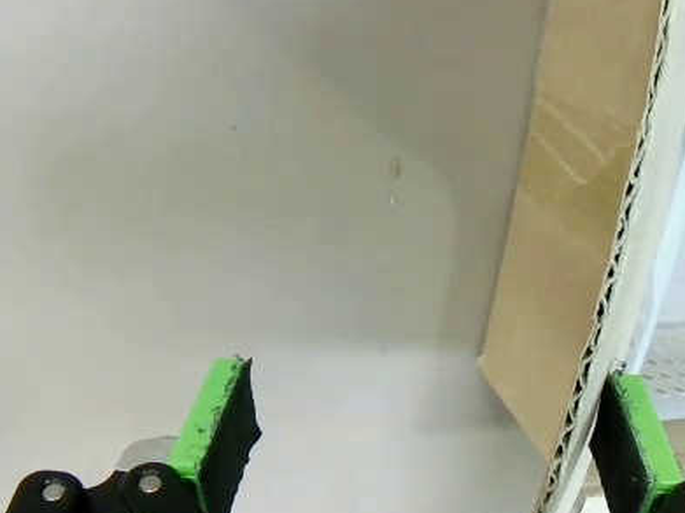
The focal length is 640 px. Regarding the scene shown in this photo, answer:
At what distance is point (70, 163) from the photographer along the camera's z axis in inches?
9.77

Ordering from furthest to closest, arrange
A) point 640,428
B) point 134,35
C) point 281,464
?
point 281,464, point 134,35, point 640,428

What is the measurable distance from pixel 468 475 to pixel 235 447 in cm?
26.3

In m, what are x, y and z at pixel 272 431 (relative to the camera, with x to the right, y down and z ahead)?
(-0.036, 0.089, 0.316)

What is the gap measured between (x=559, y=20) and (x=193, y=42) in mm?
151

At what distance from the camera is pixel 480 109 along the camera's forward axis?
272 millimetres

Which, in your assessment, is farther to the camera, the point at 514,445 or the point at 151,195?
the point at 514,445

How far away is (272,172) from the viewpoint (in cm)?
26.6

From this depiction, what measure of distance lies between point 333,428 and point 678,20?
25.9cm

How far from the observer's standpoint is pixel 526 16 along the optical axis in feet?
0.851

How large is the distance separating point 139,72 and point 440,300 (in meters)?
0.173

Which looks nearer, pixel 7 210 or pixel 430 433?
pixel 7 210

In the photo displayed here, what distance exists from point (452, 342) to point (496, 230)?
0.062 m

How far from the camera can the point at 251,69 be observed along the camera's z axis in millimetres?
248

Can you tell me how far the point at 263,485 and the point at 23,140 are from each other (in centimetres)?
21.3

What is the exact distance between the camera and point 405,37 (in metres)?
0.254

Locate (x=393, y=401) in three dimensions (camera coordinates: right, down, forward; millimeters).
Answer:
(26, 75, 323)

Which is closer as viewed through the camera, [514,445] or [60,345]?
[60,345]

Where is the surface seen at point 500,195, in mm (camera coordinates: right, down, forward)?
(73, -28, 290)

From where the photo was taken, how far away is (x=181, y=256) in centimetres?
27.3

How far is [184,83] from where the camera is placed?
9.65 inches

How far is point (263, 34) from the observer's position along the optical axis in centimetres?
24.3

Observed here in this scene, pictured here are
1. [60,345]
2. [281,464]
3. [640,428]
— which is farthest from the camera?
[281,464]
